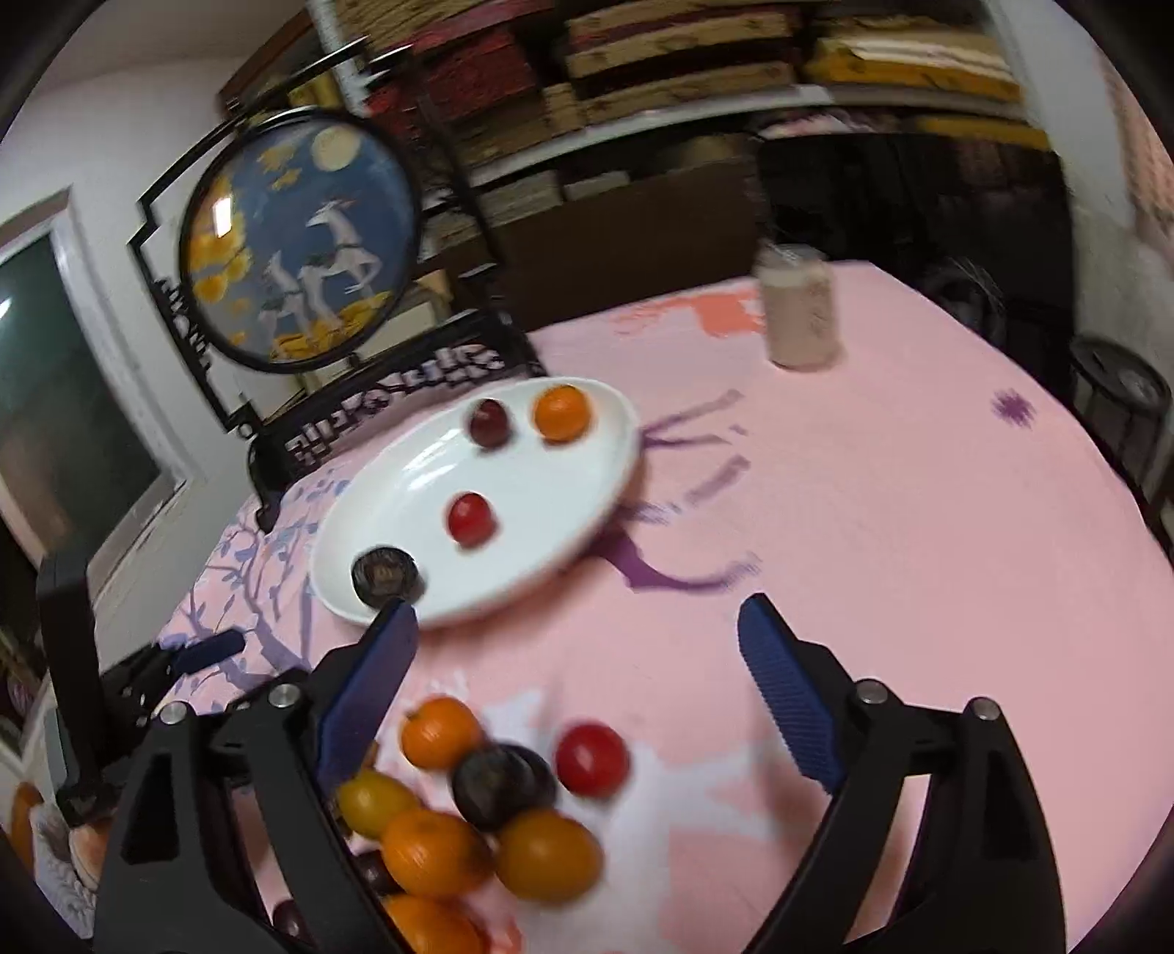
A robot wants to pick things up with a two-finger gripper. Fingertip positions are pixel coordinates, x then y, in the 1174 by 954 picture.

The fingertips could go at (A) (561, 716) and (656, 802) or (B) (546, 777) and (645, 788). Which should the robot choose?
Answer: A

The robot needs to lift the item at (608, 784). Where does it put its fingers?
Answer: [[538, 727], [678, 785]]

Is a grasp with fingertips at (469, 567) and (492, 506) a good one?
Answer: Yes

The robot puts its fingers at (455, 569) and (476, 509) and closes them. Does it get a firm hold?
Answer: Yes

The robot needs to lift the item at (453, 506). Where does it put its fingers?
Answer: [[448, 542], [511, 517]]

